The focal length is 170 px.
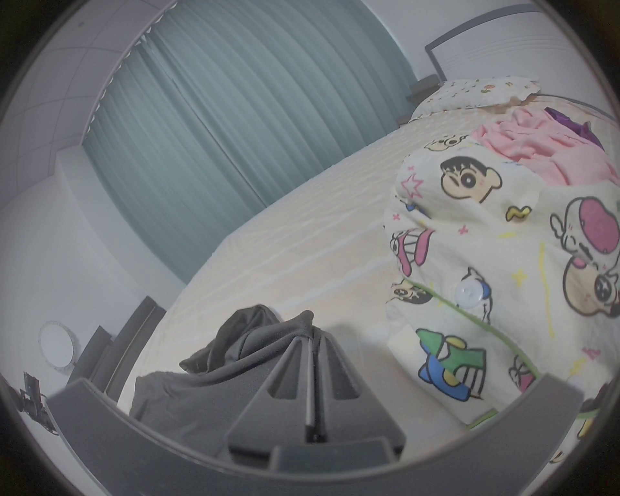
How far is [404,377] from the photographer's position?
8.5 centimetres

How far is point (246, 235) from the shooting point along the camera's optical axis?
763 mm

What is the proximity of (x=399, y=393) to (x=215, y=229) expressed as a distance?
1.86 m

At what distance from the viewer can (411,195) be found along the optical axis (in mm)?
124

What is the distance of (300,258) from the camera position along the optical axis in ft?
0.96

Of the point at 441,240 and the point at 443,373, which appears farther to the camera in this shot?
the point at 441,240

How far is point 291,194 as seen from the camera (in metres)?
0.96

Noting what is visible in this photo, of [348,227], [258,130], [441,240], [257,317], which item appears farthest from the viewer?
[258,130]

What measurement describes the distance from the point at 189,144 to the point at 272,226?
4.509 ft

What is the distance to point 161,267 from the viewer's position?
5.903 feet

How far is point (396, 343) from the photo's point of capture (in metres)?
0.10

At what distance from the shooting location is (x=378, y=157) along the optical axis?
530mm

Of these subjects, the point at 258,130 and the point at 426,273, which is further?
the point at 258,130

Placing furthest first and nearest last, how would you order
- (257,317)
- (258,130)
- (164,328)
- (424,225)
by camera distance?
1. (258,130)
2. (164,328)
3. (257,317)
4. (424,225)

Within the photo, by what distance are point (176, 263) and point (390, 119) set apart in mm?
2849

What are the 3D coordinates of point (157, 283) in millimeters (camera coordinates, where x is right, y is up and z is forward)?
(-1965, -448, 1683)

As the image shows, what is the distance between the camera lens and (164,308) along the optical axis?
164.3 cm

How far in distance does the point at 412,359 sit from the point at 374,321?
0.05 meters

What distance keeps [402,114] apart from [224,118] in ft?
4.83

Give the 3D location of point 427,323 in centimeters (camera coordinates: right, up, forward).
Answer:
(6.8, -4.3, 7.9)

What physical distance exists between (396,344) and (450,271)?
0.06 metres

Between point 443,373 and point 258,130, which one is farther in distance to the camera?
point 258,130

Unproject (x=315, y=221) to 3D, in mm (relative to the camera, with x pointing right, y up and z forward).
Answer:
(13, 64, 387)
